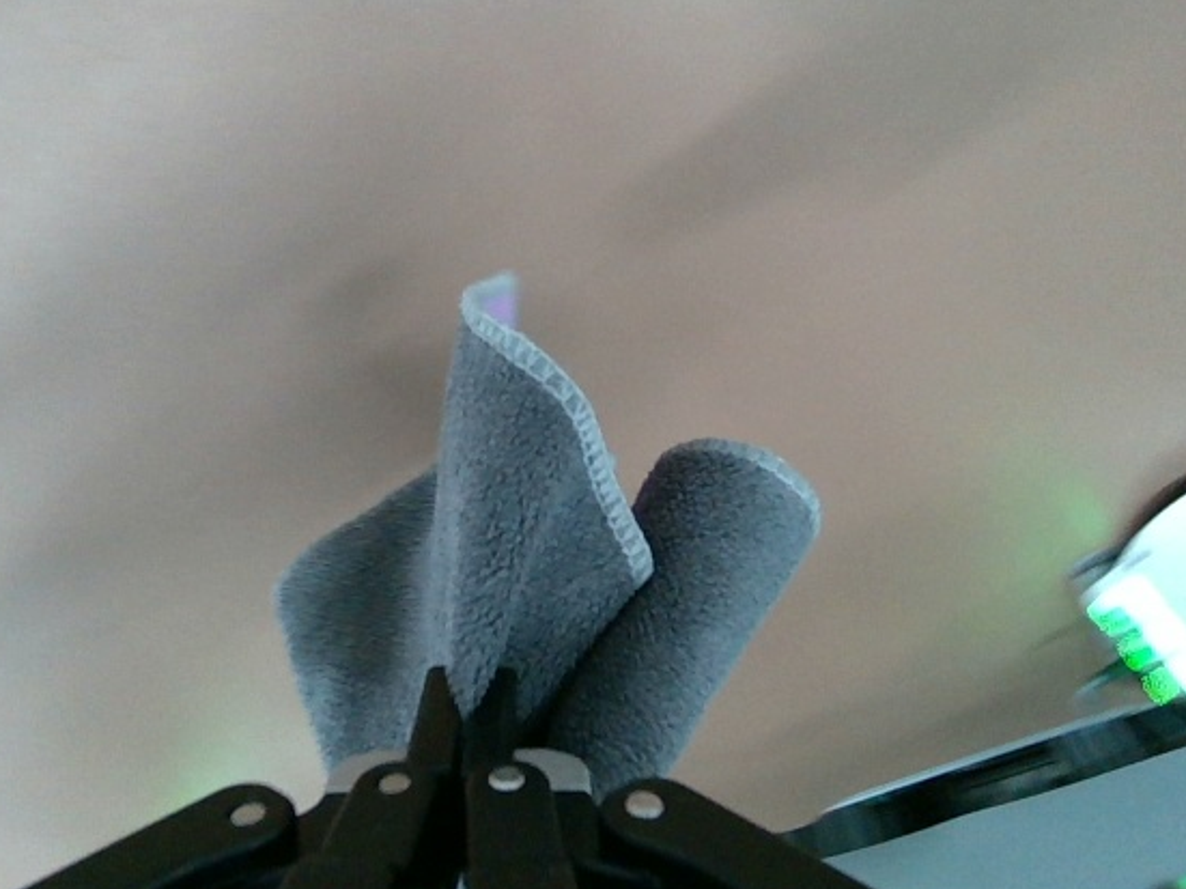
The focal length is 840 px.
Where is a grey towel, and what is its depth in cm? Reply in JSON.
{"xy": [511, 556], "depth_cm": 14.9}
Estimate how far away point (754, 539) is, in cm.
16.8
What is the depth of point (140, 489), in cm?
48.6
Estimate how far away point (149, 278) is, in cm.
40.9
